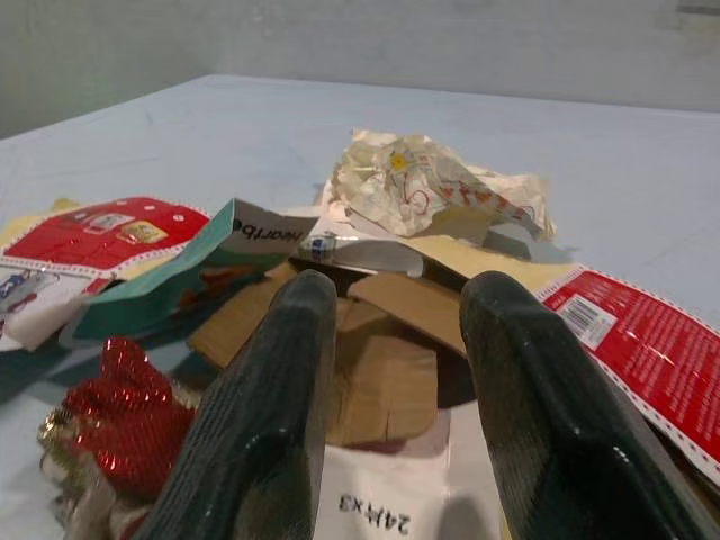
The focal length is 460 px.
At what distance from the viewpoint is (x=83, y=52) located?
855 millimetres

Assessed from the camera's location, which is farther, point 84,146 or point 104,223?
point 84,146

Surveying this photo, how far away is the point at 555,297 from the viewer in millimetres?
174

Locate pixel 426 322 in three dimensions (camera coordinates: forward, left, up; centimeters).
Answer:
(15.9, -2.4, -2.0)

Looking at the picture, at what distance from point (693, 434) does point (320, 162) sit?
32.5 centimetres

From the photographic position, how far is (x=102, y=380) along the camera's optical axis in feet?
0.404

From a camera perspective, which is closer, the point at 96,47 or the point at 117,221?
the point at 117,221

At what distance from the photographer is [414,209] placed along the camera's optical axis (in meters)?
0.281

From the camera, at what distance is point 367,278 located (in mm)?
185

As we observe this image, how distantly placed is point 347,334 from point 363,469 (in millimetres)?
66

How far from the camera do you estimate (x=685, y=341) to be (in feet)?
0.568

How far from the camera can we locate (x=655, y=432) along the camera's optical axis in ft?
0.459

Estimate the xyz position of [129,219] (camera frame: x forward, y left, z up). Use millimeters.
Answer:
(227, 115, 22)

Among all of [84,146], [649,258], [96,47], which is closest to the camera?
[649,258]

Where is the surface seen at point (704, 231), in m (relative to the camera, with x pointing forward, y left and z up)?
(0.315, -0.240, 0.023)

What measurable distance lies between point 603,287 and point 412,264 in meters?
0.083

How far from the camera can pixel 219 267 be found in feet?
0.556

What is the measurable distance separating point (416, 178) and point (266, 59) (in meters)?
0.661

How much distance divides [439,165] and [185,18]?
2.567 ft

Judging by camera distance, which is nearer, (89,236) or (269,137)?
(89,236)

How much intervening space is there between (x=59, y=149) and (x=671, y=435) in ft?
1.572

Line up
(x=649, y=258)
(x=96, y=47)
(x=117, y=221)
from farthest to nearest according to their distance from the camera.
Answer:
(x=96, y=47)
(x=649, y=258)
(x=117, y=221)

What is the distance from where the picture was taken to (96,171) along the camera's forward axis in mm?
362
